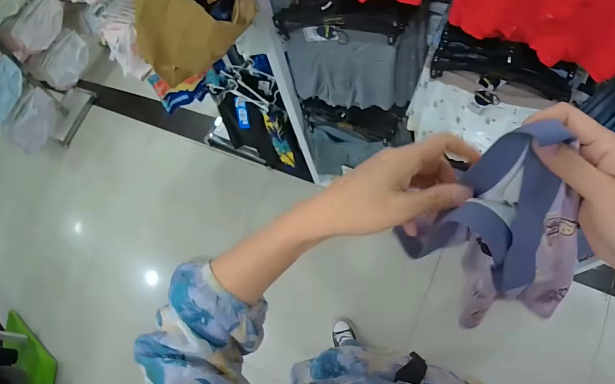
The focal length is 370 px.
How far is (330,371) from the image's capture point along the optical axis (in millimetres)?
480

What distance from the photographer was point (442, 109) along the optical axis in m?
0.755

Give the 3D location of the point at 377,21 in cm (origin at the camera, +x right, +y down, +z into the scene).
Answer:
(12.1, -35.0, 68.4)

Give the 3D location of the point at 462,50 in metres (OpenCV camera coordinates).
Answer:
(0.297, -0.298, 0.661)

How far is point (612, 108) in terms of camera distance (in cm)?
59.5

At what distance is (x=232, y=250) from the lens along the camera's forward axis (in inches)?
11.71

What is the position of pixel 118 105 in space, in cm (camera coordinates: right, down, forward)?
(-143.1, -64.8, 240.1)

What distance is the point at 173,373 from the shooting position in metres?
0.278

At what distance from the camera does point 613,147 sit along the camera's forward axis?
159 millimetres

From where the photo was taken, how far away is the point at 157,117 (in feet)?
6.923

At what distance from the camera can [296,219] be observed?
0.277 m

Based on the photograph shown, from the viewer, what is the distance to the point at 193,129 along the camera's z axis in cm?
198.7

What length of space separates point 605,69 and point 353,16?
50.2cm

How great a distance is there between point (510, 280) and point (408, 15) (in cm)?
63.4
